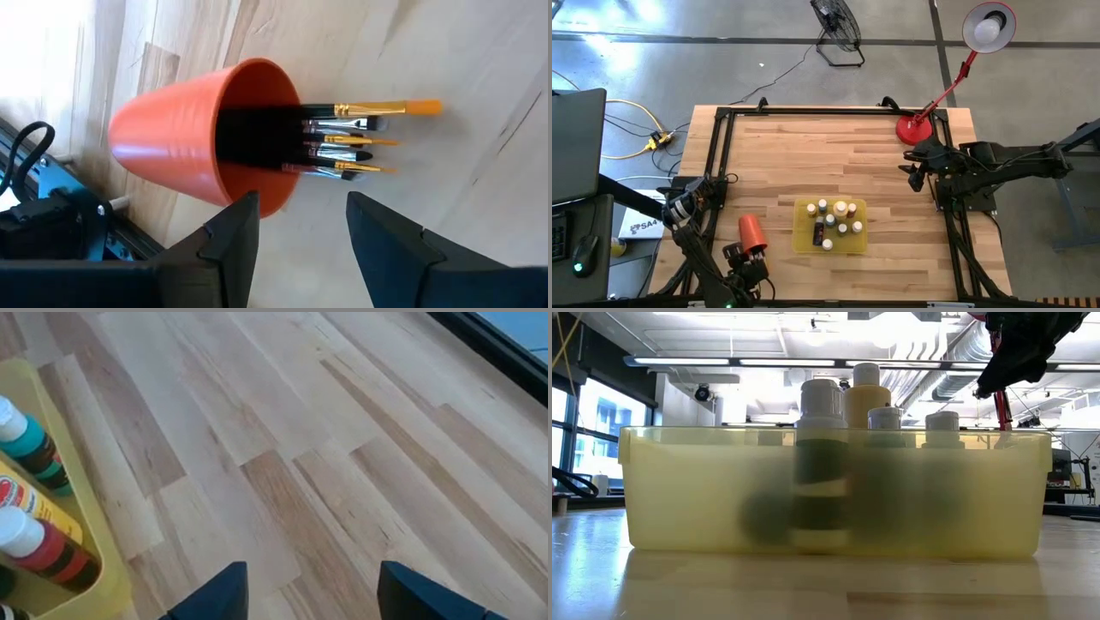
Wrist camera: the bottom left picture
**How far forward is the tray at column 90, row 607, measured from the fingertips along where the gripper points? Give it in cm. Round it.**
13 cm along the approach axis.

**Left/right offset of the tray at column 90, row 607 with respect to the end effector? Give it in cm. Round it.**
Estimate: 14 cm to the left.

